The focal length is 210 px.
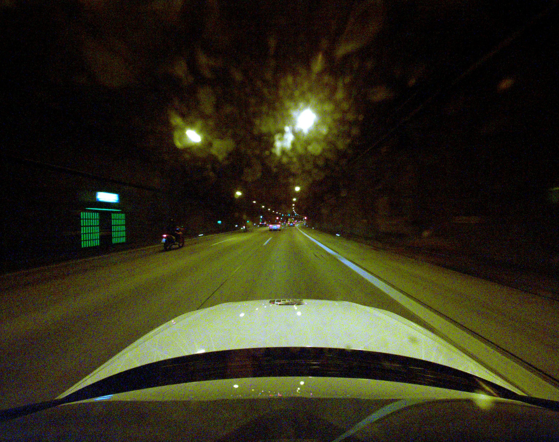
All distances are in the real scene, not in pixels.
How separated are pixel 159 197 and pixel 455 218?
1886cm

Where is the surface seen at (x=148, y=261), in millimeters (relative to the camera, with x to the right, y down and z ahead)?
(-5319, 1633, 8239)

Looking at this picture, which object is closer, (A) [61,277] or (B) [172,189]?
(A) [61,277]

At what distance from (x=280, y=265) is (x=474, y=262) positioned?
19.7 ft

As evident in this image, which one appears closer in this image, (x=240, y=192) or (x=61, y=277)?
(x=61, y=277)

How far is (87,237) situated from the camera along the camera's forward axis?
10699 mm

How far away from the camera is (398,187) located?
10.8m

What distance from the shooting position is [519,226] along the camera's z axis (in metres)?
5.32

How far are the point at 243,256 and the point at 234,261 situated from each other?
2.91ft

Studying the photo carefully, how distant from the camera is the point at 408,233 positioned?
10049 millimetres

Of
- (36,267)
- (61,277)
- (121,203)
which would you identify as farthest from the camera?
(121,203)

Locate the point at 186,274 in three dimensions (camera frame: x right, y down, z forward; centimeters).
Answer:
(-285, 158, 614)

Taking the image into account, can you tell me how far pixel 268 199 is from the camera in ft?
108

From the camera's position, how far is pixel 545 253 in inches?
189

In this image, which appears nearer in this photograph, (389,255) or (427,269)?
(427,269)

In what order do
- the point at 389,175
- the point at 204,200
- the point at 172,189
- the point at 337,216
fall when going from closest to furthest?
1. the point at 389,175
2. the point at 172,189
3. the point at 337,216
4. the point at 204,200

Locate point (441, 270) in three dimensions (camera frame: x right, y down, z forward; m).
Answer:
(4.60, 1.46, 6.10)

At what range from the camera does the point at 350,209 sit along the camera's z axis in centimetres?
1897

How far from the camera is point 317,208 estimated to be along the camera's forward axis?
133 ft

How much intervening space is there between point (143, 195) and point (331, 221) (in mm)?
20661

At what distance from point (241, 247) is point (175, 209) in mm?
10480

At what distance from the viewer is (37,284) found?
5.30 m

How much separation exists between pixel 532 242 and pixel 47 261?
50.7 feet
